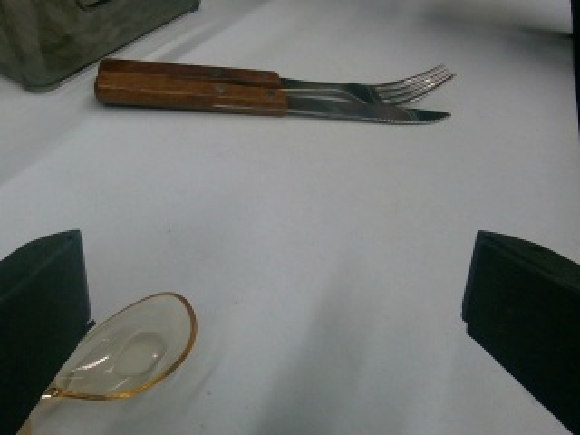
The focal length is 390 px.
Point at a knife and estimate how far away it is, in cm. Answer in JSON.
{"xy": [142, 89], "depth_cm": 19.5}
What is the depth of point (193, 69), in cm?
21.4
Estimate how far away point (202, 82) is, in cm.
20.8
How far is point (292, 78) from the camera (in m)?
0.233
